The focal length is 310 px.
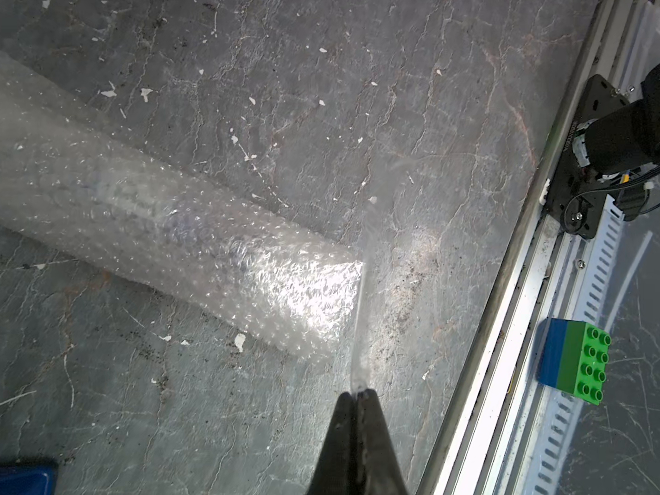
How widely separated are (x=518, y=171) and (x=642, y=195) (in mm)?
195

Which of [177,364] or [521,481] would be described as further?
[521,481]

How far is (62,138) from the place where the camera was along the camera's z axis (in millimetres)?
193

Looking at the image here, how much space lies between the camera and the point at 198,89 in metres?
0.27

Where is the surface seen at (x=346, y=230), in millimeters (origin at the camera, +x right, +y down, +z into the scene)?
(16, -15, 284)

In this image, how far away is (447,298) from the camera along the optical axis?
299mm

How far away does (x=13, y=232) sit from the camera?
0.23 meters

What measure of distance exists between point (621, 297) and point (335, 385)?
36.1 cm

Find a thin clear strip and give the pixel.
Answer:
(361, 320)

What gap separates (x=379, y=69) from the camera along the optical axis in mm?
311

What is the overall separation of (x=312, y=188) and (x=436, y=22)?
0.775 ft

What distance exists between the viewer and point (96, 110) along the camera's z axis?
25.1cm

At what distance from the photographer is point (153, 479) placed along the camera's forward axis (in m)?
0.23

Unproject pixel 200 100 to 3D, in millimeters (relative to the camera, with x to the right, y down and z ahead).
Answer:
(-107, -116, 269)

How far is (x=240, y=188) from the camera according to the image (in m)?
0.27

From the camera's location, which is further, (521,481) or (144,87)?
(521,481)

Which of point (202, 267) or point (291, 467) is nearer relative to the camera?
point (202, 267)

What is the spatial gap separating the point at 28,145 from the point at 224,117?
12.5 cm
